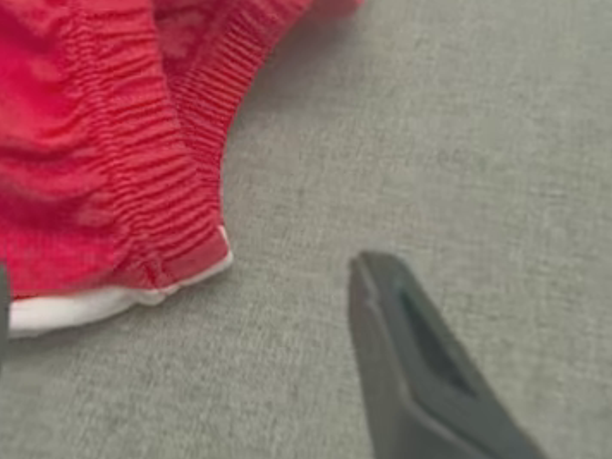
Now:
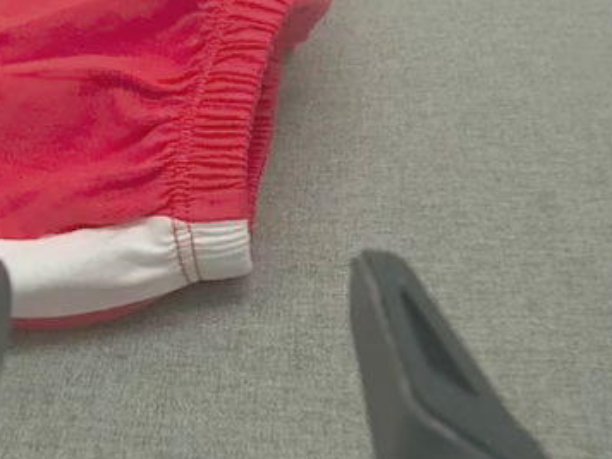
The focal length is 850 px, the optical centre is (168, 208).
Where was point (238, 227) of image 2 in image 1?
moved
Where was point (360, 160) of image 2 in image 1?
out of view
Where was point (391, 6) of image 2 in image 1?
out of view
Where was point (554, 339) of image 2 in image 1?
out of view
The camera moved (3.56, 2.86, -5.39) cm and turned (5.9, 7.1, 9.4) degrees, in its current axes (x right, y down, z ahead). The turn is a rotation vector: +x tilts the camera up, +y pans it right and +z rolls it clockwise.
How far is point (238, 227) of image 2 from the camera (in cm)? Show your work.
Same point in image 1: it moved, so can't triangulate
Depth ~ 19.4 cm
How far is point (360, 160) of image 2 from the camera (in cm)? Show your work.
Same point in image 1: out of view, so can't triangulate
Depth ~ 24.5 cm
